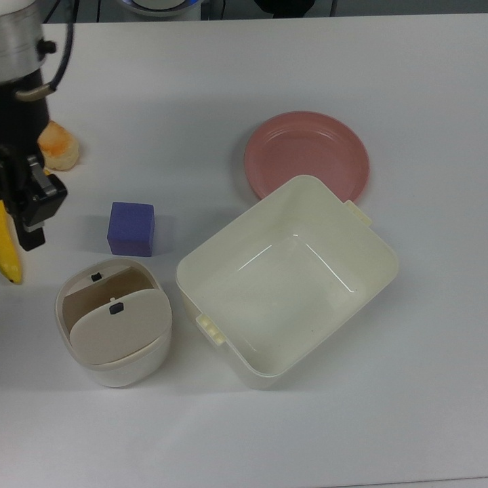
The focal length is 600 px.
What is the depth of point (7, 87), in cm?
47.3
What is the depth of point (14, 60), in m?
0.431
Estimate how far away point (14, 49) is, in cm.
42.8
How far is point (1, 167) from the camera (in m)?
0.496
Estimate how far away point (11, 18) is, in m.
0.416
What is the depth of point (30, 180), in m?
0.507
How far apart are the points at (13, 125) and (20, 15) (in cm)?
8.3
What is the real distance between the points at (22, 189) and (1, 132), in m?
0.062
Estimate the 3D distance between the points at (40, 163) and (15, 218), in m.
0.078
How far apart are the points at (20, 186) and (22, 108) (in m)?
0.072
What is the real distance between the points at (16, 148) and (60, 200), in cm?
5.7
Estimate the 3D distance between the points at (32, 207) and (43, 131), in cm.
6.3
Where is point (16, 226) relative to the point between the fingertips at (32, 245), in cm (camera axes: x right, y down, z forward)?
-0.8, -1.8, -2.2
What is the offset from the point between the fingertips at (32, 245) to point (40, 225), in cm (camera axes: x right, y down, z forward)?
1.4, -1.8, -2.4
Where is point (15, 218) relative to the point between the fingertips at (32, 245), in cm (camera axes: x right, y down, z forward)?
-0.5, -2.4, -3.5
